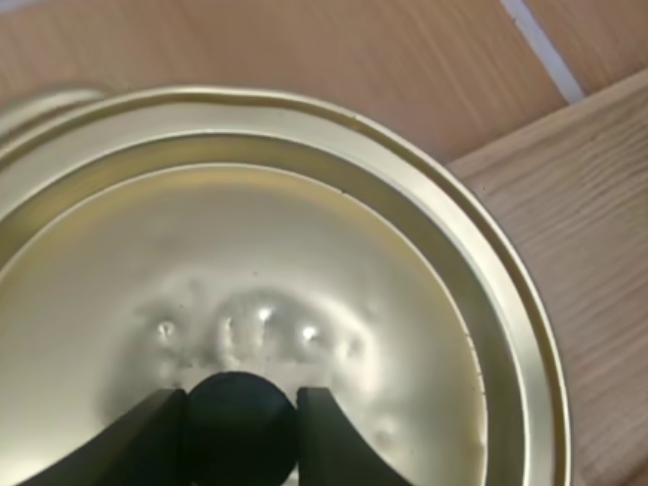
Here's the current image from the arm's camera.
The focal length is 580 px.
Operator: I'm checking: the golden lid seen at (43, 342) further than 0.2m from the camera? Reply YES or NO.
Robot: NO.
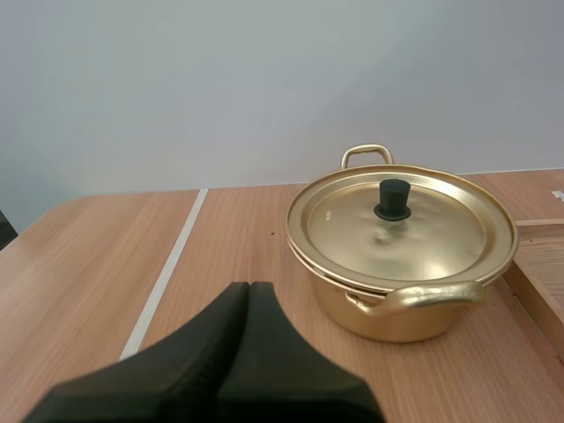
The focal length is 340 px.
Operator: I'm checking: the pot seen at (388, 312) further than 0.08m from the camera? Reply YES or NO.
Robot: YES.
